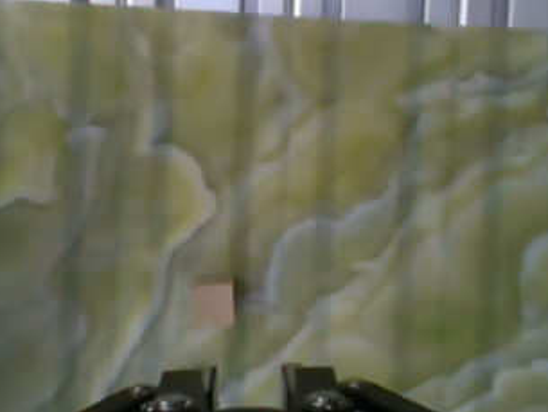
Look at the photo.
Operator: Measure the surface at [437, 80] to the surface at [381, 168], straight line. Answer in mm.
Robot: 50 millimeters
Operator: If you measured straight from the surface at [11, 45] to the surface at [123, 303] with a ruler, what would you get? Answer in mm.
Robot: 133 millimeters
Operator: Distance of the surface at [437, 80] from the lens? Answer in mm.
Robot: 388 millimeters
